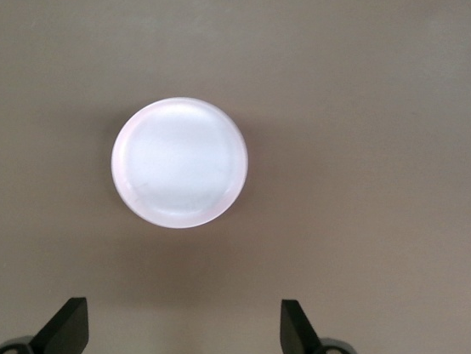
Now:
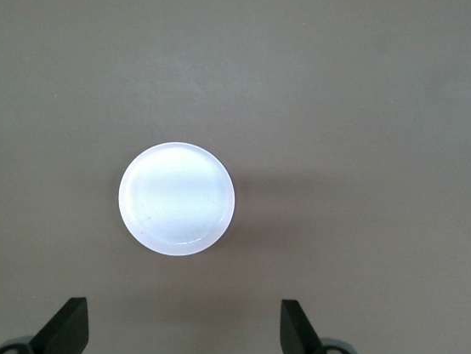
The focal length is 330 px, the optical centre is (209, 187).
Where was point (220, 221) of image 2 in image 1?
[226, 192]
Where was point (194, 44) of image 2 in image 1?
out of view
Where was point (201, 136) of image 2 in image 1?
[214, 93]
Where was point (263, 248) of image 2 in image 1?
[268, 222]
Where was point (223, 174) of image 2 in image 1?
[235, 139]
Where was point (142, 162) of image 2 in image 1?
[142, 120]
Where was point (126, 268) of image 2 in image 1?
[115, 238]
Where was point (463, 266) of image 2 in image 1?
[461, 249]
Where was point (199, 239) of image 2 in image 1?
[201, 210]
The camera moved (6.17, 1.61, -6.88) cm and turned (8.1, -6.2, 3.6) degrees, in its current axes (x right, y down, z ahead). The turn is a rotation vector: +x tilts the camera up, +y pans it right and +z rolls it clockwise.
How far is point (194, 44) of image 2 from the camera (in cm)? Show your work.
Match in image 1: out of view, so can't triangulate
Depth ≈ 50.0 cm
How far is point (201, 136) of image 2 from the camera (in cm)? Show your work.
Match in image 1: (214, 93)
Lens distortion: small
Corrected for the turn = (214, 93) rotated by (-8.1, 6.2, -3.6) degrees = (245, 140)
Disparity in x = 245 - 201 = 44 px
Pixels from centre = 245 - 209 = 36 px
Depth = (focal length · move right - pixels from centre · move ahead) / disparity = (330 · 6.17 - 36 · (-6.88)) / 44 = (2036.1 - (-247.68)) / 44 = 2283.78 / 44 = 51.9 cm
